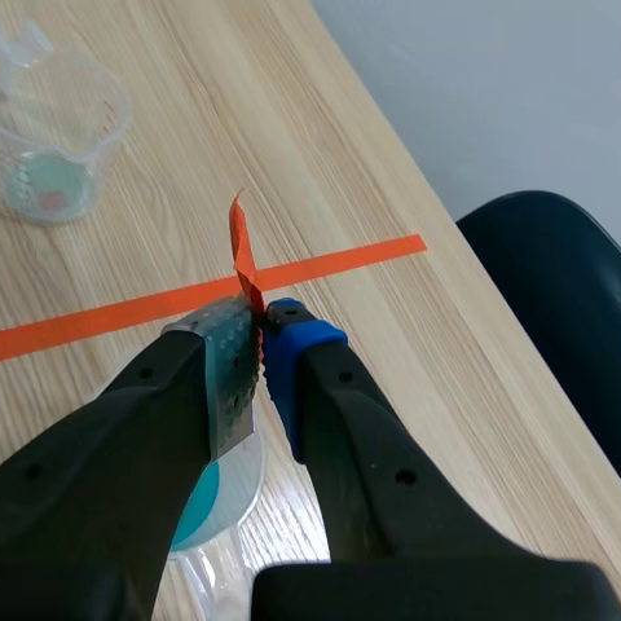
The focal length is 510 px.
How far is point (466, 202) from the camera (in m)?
1.161
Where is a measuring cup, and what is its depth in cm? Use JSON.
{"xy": [52, 113], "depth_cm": 40.4}
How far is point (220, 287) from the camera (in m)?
0.394
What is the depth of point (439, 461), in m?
0.402
